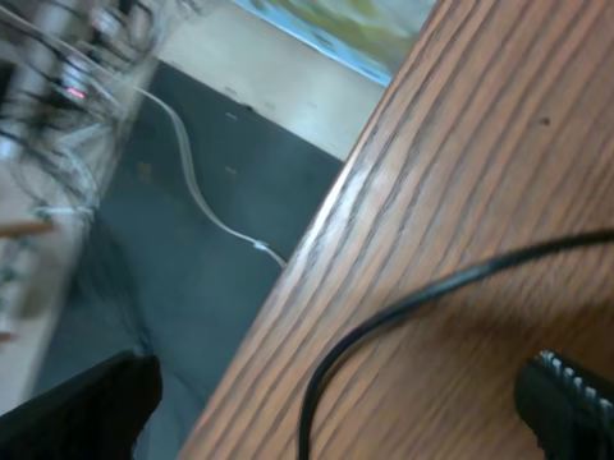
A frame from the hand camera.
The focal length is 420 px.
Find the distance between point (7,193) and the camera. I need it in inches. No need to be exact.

52 inches

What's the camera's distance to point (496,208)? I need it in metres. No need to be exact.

0.16 metres

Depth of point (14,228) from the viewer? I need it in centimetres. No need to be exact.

122 centimetres

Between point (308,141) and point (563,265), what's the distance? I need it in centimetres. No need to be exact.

88 centimetres

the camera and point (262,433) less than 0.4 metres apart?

yes

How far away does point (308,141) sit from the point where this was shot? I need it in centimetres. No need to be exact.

100 centimetres

